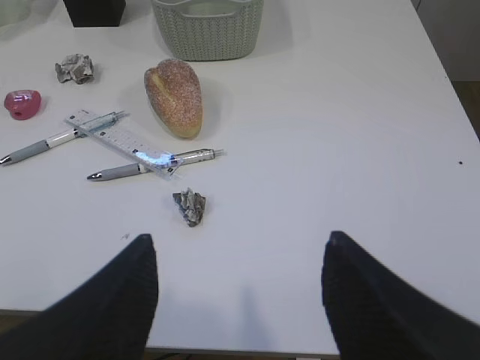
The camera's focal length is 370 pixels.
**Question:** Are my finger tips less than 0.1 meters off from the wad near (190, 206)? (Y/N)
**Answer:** N

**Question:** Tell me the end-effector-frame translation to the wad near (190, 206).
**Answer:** left: 0.043 meters / down: 0.112 meters / forward: 0.212 meters

